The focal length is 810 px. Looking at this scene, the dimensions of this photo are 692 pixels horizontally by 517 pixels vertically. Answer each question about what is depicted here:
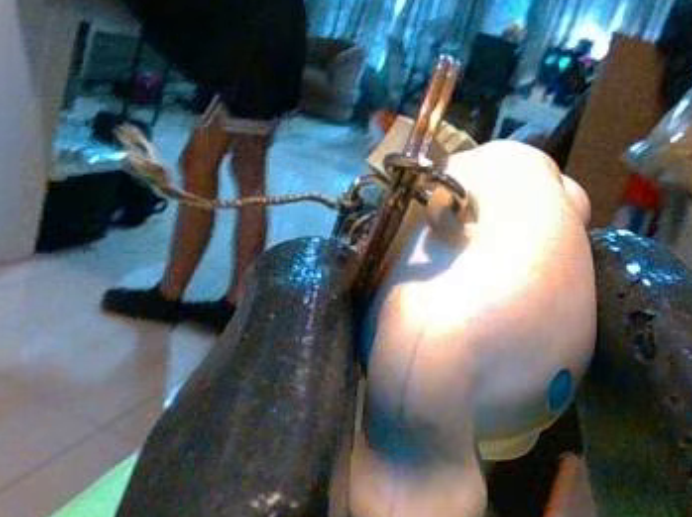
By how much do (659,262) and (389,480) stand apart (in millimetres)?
35

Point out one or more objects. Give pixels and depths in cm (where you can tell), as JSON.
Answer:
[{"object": "keys", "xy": [407, 175], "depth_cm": 8.2}, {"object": "white toy-shaped keyring", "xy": [470, 349]}]

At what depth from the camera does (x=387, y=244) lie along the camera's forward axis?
0.273ft

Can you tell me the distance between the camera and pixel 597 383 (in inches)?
3.17

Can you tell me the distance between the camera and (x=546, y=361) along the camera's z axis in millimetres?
75

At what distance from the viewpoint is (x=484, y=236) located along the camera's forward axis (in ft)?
0.26

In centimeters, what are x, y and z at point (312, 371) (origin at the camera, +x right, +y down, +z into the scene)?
(-0.3, 0.9, 7.0)

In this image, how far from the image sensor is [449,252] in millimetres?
80

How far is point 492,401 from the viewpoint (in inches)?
2.93

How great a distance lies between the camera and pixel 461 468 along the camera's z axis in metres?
0.08

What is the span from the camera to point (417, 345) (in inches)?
2.93

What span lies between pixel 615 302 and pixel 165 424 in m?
0.04

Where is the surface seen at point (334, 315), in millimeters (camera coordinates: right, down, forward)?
(-1, 5, 77)
